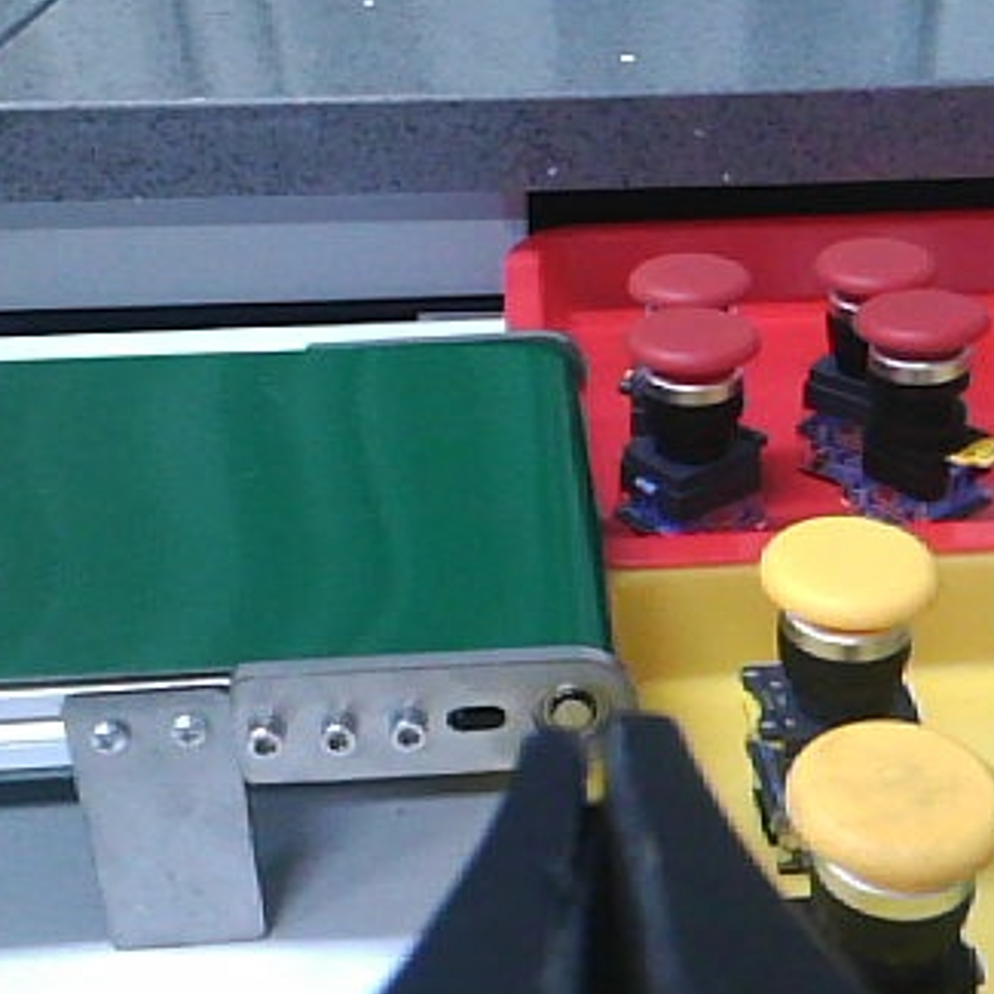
If image x increased to the left instead, would the x of the yellow cap at pixel 851,573 minus the x of the red button at pixel 689,344 be positive or negative?
Answer:
Negative.
Would the yellow cap at pixel 851,573 sit on the left once the photo is rotated through 180 degrees?
Answer:
Yes.
If the red button at pixel 689,344 must end up exactly halfway across the photo, which way does it travel, right or left?
Answer:
Left.
